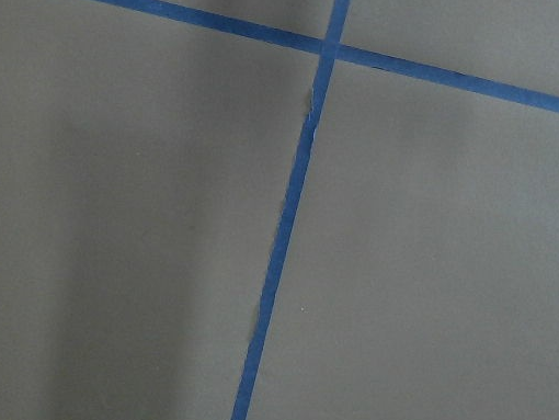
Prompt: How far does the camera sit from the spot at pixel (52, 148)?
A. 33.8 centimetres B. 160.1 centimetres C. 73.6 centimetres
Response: A

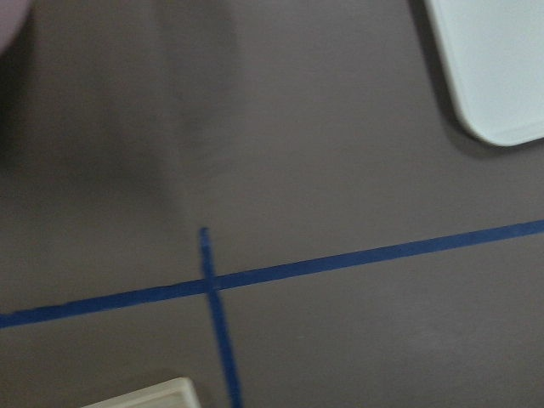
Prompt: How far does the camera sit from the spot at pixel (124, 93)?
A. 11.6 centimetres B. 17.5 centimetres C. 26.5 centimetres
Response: C

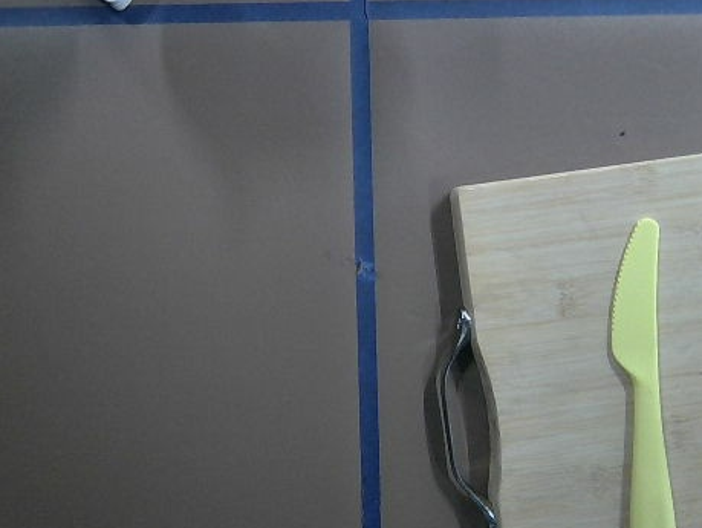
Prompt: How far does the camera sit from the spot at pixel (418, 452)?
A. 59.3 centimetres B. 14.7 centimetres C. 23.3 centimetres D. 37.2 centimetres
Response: D

